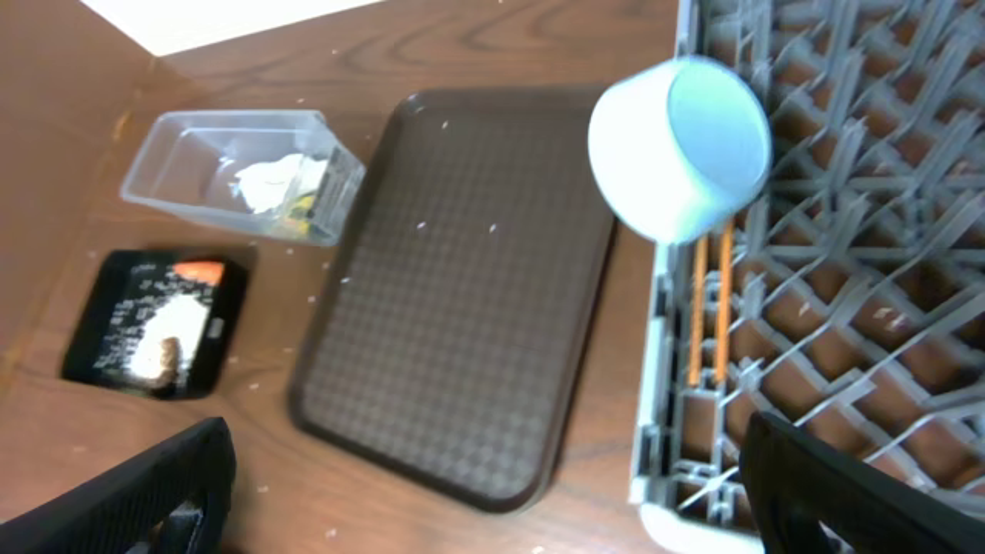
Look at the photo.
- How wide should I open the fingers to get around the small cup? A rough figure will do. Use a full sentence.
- The width of the small cup is 113 mm.
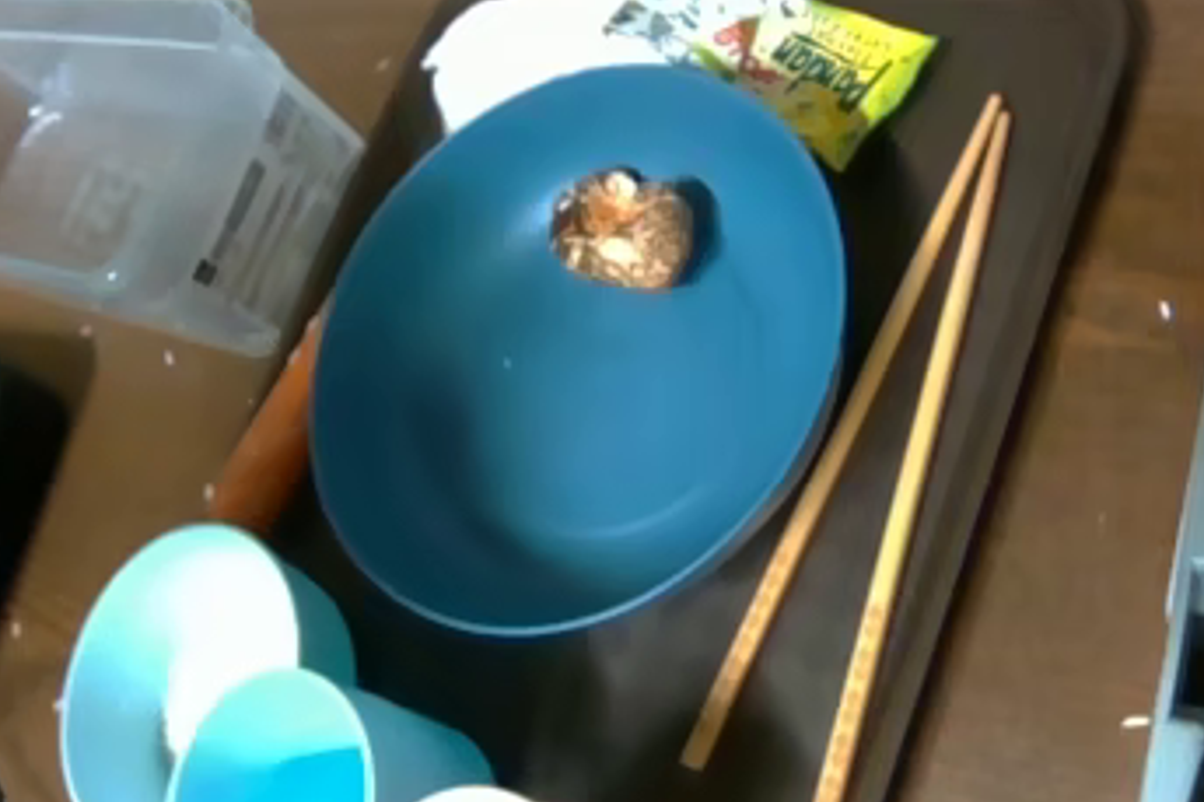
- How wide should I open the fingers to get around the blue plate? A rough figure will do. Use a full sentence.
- The width of the blue plate is 199 mm.
